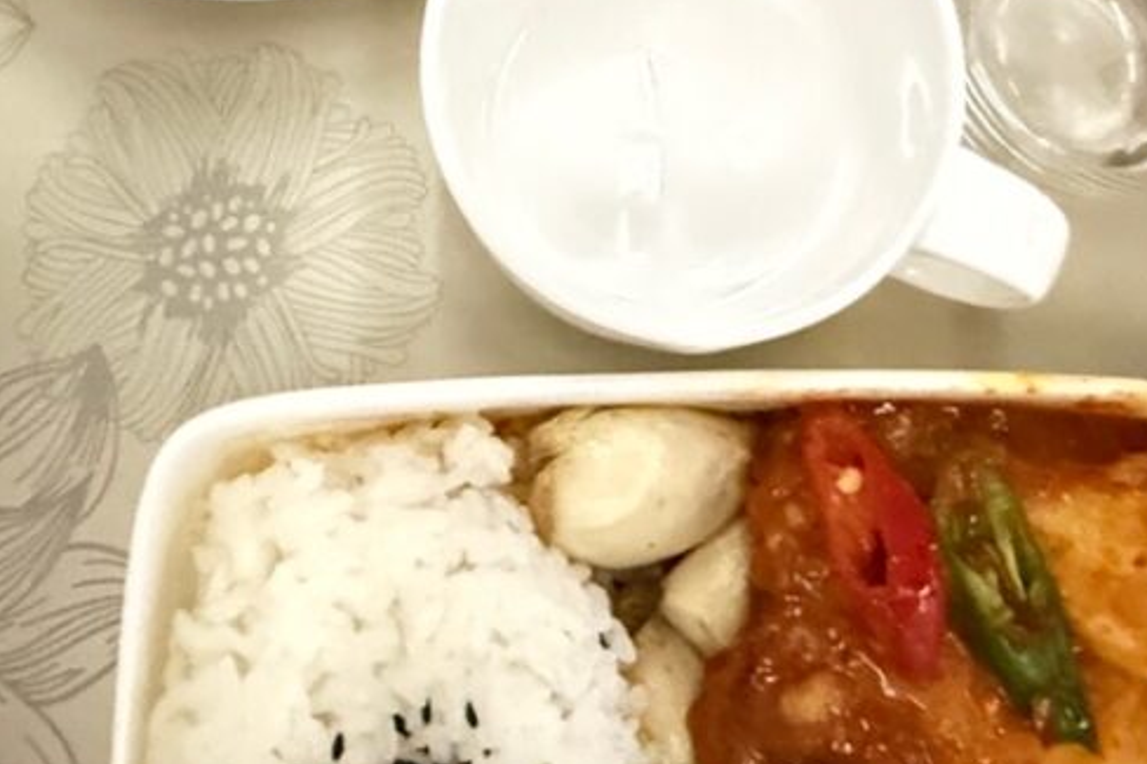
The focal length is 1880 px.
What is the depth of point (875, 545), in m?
0.272
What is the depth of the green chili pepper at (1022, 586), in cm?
27.3
